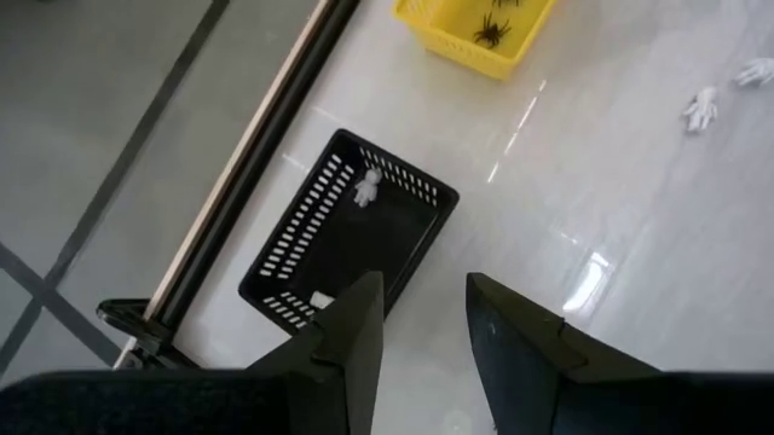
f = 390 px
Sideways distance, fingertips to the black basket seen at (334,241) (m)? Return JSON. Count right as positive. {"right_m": -0.061}
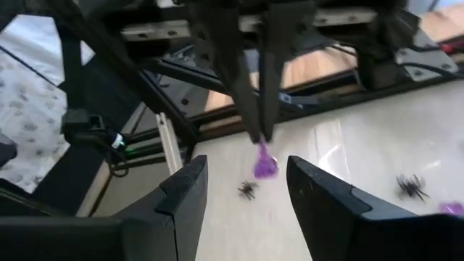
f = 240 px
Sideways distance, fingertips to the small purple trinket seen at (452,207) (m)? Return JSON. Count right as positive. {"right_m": 0.218}
